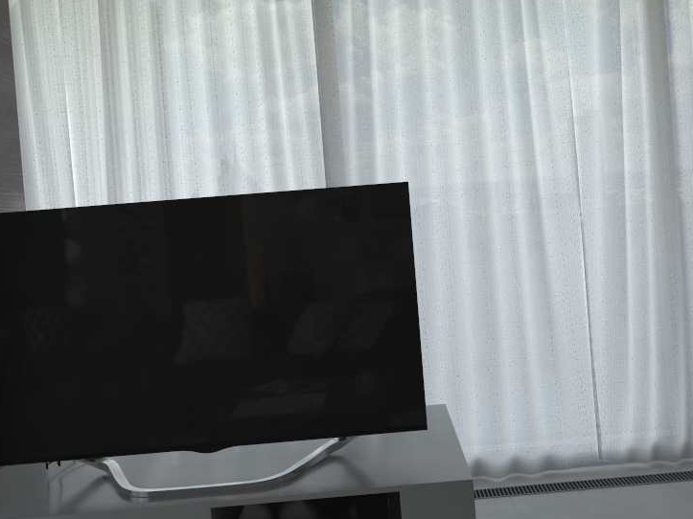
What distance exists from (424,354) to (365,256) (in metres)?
1.41

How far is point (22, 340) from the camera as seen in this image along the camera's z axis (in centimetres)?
243

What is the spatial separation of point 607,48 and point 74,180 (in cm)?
240

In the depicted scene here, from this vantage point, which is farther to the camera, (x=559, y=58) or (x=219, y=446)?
(x=559, y=58)

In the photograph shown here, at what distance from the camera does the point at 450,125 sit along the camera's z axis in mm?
3689

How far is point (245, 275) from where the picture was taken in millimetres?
2395

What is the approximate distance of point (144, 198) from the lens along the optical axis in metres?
3.76

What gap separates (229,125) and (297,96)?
1.06 feet

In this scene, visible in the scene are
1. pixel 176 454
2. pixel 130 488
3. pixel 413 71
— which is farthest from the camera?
pixel 413 71

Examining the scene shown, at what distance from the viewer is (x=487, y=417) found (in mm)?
3723

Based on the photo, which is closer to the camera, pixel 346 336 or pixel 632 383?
pixel 346 336

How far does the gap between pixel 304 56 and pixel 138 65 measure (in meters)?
0.73

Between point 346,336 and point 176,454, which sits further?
point 176,454

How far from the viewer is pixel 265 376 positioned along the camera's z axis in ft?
7.90

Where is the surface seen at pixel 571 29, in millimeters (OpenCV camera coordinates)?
(989, -1012, 3627)

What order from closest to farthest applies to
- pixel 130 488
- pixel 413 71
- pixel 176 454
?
pixel 130 488 < pixel 176 454 < pixel 413 71

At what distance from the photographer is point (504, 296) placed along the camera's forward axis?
12.2ft

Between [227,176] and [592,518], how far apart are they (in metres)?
2.03

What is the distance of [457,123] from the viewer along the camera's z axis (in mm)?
3704

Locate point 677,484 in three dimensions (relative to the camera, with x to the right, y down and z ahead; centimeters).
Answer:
(136, 93, 345)

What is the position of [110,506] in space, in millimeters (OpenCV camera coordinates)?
(-609, 638, 2271)

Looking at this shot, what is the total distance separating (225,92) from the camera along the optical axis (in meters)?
3.71

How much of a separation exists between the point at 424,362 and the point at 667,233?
121cm
